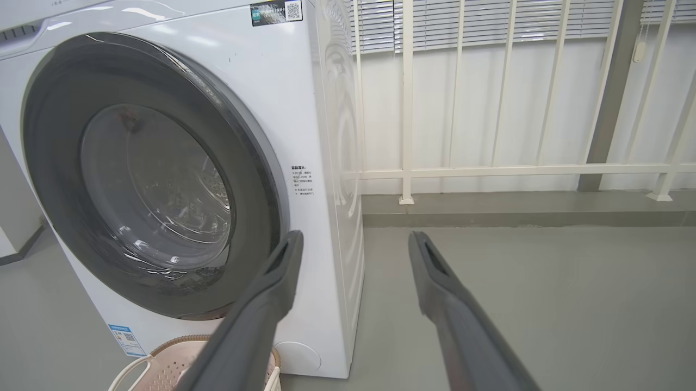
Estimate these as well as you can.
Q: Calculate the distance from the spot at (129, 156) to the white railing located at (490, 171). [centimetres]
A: approx. 131.2 cm
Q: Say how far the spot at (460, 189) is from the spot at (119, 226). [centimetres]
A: approx. 139.6 cm
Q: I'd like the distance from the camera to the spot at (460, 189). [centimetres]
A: approx. 141.8 cm
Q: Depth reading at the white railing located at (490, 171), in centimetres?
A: approx. 123.6 cm
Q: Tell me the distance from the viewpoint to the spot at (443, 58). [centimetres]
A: approx. 116.8 cm
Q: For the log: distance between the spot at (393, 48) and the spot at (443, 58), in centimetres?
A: approx. 22.6 cm
